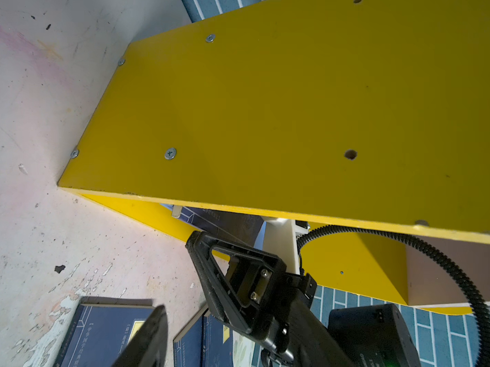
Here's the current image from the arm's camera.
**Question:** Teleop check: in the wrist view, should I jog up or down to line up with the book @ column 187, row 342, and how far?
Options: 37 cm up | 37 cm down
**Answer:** 37 cm down

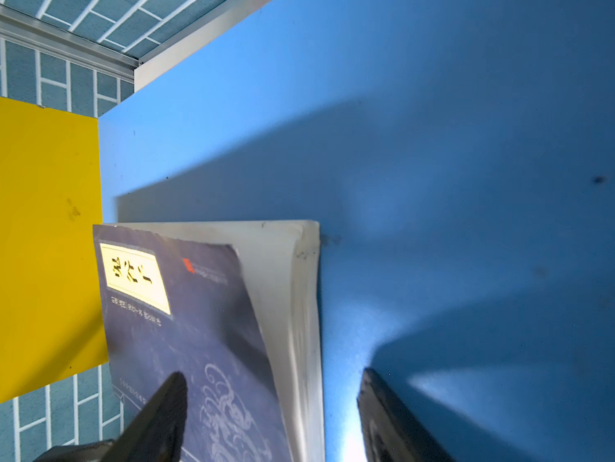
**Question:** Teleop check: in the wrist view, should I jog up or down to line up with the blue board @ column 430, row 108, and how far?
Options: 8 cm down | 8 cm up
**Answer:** 8 cm up

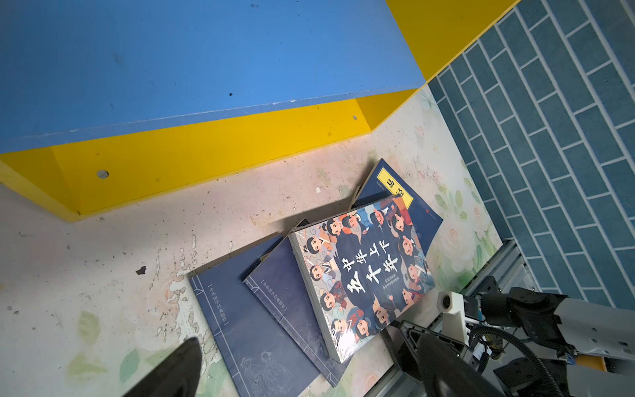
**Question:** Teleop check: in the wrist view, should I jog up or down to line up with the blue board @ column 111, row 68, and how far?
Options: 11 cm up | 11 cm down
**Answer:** 11 cm up

